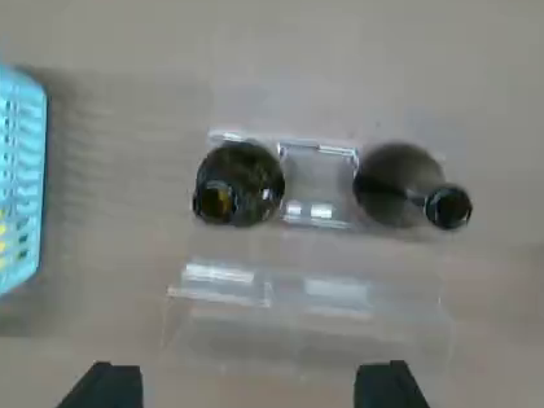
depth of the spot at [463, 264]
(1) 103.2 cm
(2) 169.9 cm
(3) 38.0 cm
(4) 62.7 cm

(4)

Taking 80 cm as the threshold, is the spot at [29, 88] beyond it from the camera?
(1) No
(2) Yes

(1)

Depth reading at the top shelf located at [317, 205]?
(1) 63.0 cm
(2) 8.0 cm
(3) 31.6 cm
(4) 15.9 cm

(1)

